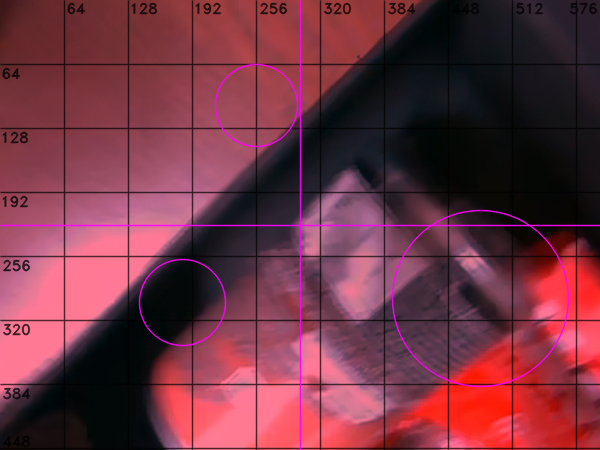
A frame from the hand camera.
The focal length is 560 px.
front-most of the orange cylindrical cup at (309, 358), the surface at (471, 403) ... the orange cylindrical cup at (309, 358)
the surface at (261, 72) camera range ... 0.203 meters
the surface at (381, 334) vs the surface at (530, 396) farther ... the surface at (530, 396)
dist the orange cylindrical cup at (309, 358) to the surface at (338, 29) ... 0.116 meters
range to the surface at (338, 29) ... 0.197 meters
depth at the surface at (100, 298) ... 0.229 meters
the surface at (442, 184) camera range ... 0.199 meters
